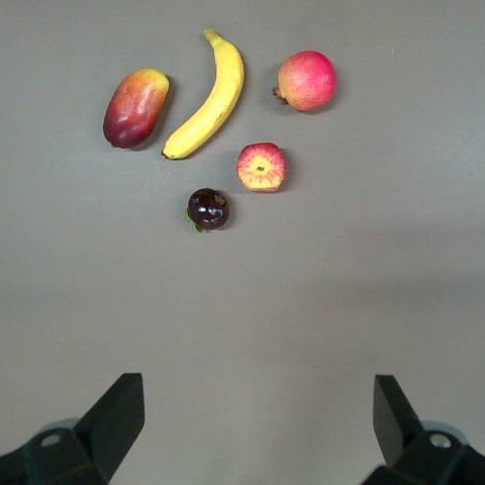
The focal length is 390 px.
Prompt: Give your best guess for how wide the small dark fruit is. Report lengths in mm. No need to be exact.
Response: 61

